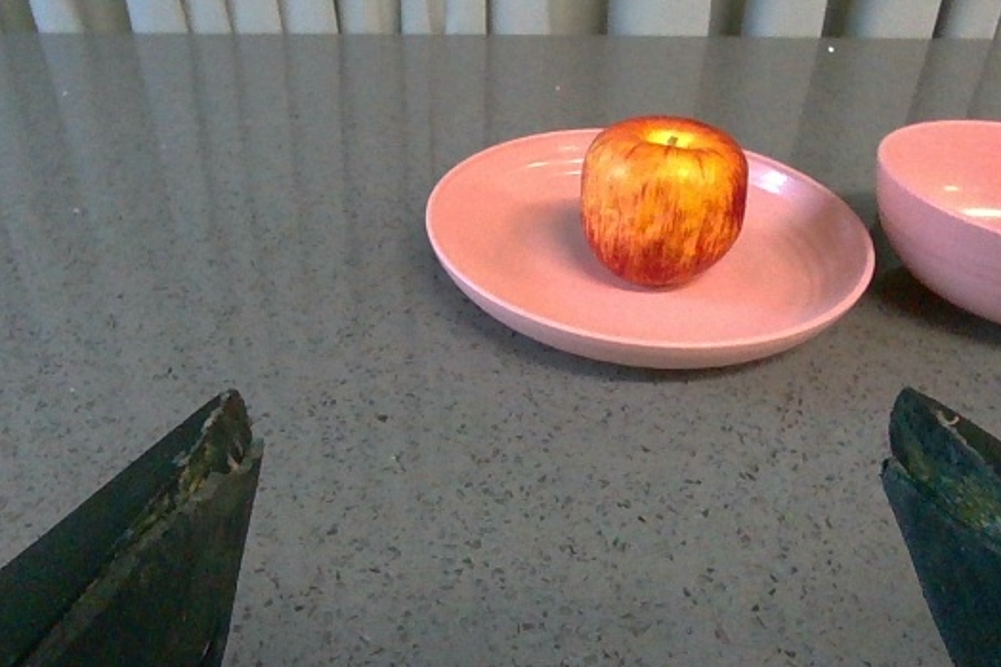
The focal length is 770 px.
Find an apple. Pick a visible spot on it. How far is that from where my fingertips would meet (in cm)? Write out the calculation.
Where the fingertips would meet: at (555, 401), depth ≈ 10.2 cm
Apple: at (665, 180), depth ≈ 29.2 cm
Ahead = object depth − fingertip depth = 29.2 − 10.2 = 19.0 cm
Right of the fingertips ≈ 5.9 cm
Down from the fingertips ≈ -4.4 cm
Total distance = √(ahead² + right² + down²) = √(19.0² + 5.9² + (-4.4)²) = 20.4 cm
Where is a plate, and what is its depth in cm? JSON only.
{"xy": [503, 224], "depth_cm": 37.2}
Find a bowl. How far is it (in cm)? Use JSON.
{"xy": [988, 201], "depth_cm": 37.3}
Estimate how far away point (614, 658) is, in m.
0.192
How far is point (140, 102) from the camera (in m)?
0.559
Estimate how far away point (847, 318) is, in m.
0.320
